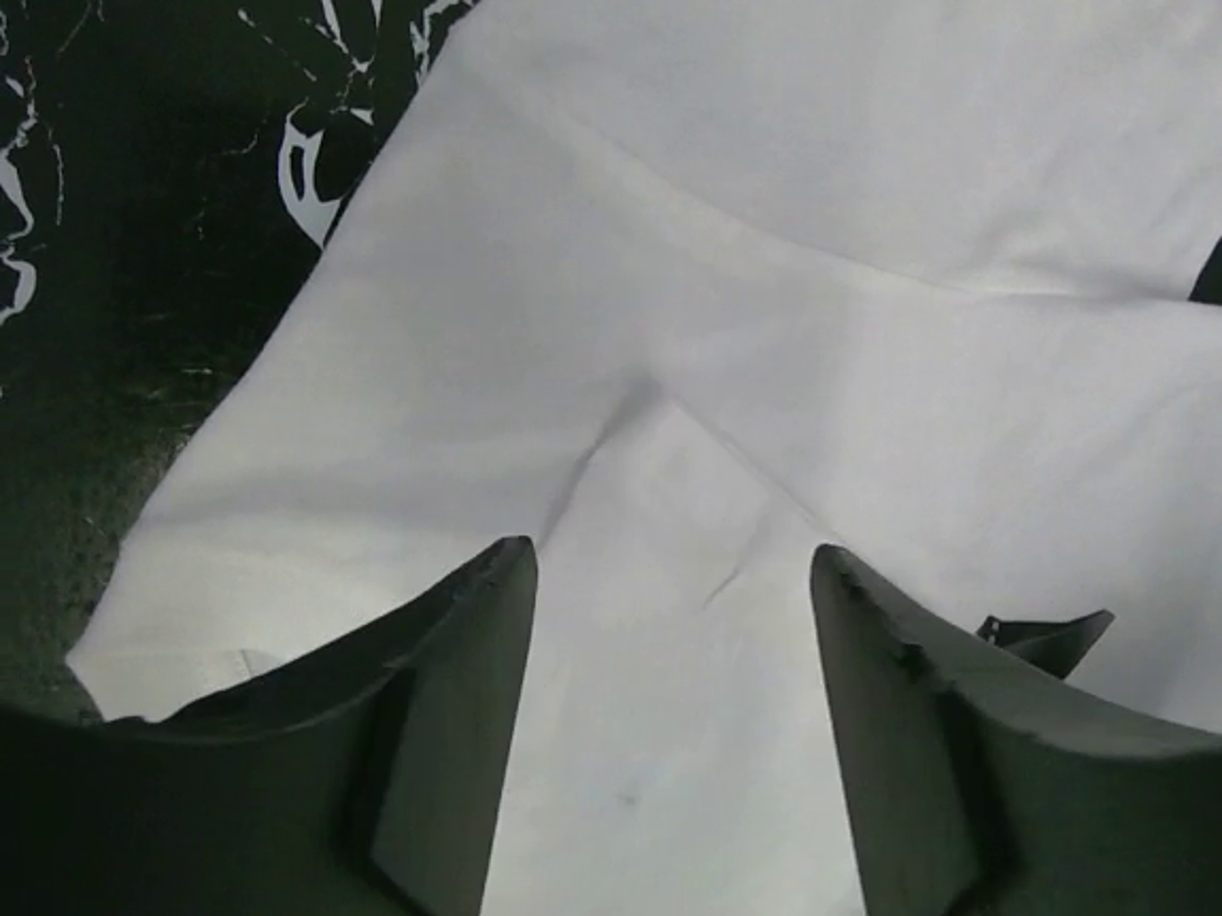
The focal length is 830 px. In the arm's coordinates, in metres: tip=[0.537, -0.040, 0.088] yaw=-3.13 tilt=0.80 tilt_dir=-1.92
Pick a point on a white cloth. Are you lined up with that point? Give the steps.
White cloth: at (880, 200)
Spot straight below the gripper: (583, 495)
Gap right in the picture ≈ 0.083 m
Gap up in the picture ≈ 0.079 m
Picture right, in the arm's axes = (cos(yaw), sin(yaw)) = (cos(-3.13), sin(-3.13)) = (-1.000, -0.012)
Picture up, in the arm's axes = (-sin(yaw), cos(yaw)) = (0.012, -1.000)
Move = gap right · picture right + gap up · picture up = 0.083 · (-1.000, -0.012) + 0.079 · (0.012, -1.000) = (-0.082, -0.080) m
Target = tip + move = (0.537, -0.040) + (-0.082, -0.080) = (0.455, -0.120) m
Length of the move = √((-0.082)² + (-0.080)²) = 0.115 m
Lined up (within 0.02 m)? 0.115 ≥ 0.02, so no
